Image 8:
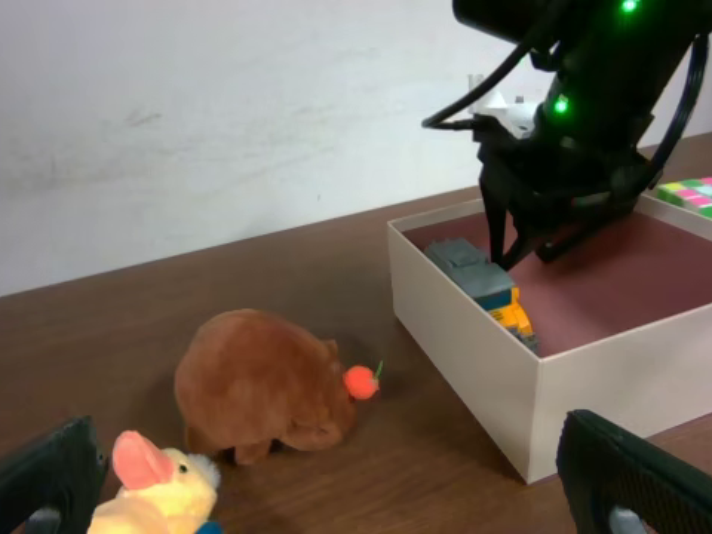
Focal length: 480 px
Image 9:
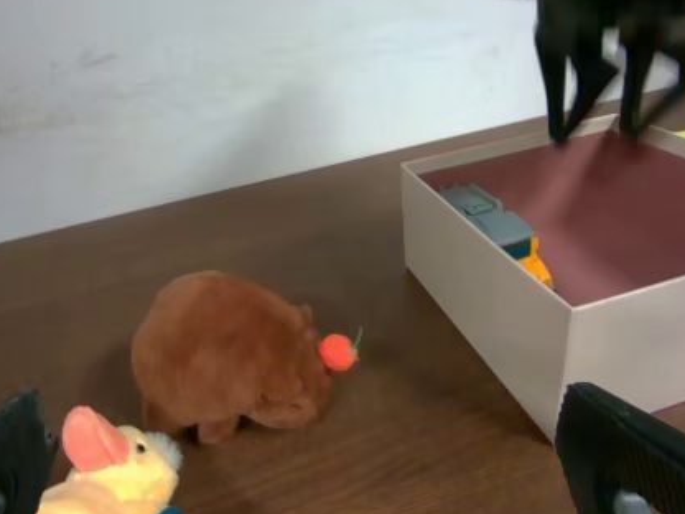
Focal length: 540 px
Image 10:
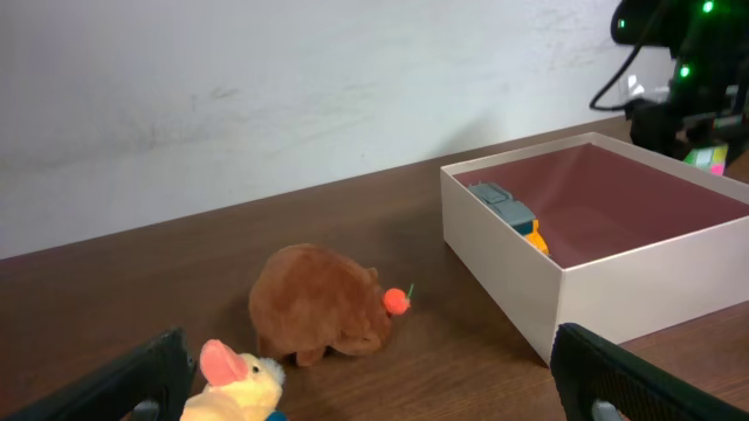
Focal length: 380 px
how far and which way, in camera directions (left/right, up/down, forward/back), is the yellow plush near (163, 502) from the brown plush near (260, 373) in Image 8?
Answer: Left: 42mm / down: 56mm / back: 42mm
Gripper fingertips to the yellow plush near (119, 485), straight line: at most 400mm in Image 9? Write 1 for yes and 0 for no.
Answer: 1
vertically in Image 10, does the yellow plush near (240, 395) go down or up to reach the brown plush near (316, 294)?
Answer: Up
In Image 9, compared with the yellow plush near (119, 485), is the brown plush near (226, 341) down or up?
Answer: Up
